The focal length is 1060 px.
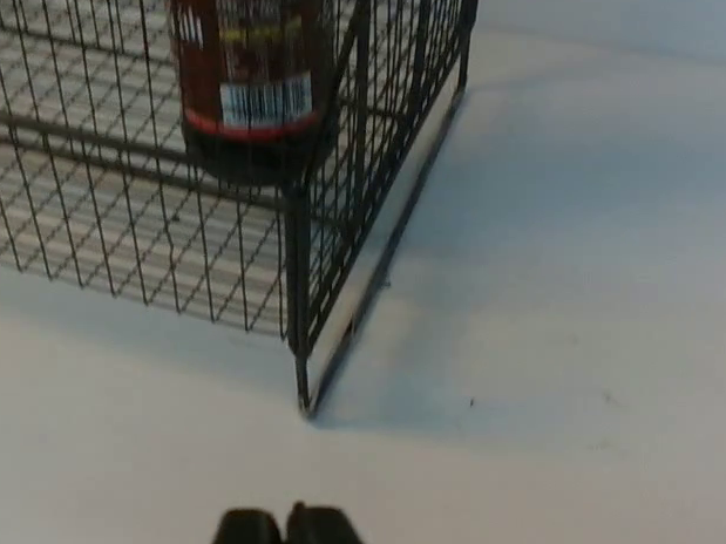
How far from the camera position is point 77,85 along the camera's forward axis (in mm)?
517

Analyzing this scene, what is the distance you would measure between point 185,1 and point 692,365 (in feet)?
0.760

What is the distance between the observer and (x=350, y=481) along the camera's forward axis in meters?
0.370

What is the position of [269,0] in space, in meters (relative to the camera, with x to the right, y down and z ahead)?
(-0.032, -0.093, 0.368)

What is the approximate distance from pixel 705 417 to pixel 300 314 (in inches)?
6.15

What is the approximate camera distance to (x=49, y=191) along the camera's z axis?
1.508 feet

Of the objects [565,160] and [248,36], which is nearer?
[248,36]

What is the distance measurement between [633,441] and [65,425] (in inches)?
8.02

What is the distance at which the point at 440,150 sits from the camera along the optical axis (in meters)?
0.511

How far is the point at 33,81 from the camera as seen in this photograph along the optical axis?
518mm

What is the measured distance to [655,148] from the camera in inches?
20.38

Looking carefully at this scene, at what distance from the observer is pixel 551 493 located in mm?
373

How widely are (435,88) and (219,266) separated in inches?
5.17

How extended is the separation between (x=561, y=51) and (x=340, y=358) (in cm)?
24.9

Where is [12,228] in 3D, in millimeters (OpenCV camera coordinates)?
(-151, -19, 445)

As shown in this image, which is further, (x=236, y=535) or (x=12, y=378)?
(x=12, y=378)

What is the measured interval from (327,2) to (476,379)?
5.87 inches

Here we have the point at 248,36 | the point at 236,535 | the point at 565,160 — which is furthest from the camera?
the point at 565,160

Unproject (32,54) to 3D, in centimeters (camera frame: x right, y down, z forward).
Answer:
(-17.0, -11.3, 53.7)

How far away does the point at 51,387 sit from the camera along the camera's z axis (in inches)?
15.26

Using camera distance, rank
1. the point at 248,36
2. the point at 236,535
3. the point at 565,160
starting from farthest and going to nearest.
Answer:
the point at 565,160, the point at 248,36, the point at 236,535

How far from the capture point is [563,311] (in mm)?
438

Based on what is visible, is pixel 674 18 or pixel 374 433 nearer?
pixel 374 433
